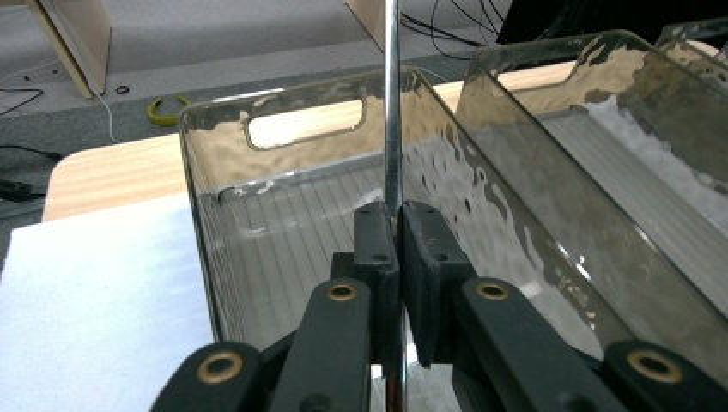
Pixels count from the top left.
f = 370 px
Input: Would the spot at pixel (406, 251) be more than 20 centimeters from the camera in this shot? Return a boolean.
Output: false
